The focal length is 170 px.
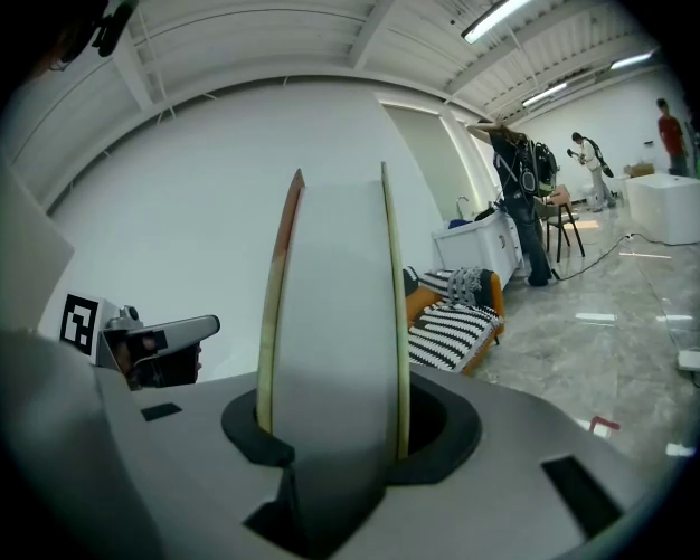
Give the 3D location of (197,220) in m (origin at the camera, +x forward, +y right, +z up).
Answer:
(0.809, -0.950, 0.366)

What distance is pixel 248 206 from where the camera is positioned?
0.930m

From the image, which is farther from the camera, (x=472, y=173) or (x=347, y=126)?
(x=472, y=173)

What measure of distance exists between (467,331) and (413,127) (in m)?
2.465

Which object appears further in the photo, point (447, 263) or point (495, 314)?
point (447, 263)

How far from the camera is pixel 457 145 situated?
2030mm

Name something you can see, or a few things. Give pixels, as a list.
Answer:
- book (332,318)

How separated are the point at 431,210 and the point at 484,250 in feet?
2.104

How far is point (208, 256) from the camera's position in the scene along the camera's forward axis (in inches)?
33.04

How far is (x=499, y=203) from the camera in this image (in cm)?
112.9

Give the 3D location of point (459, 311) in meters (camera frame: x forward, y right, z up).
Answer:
(0.864, 0.623, -0.181)

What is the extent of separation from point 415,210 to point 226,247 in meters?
1.493

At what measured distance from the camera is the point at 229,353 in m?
0.858

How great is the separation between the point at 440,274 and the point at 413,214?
2.077 ft

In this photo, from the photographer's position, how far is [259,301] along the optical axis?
3.095 ft

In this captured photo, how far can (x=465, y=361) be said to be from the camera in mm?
620

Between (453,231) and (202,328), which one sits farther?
(453,231)

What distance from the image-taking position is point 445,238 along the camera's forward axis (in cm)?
135.3
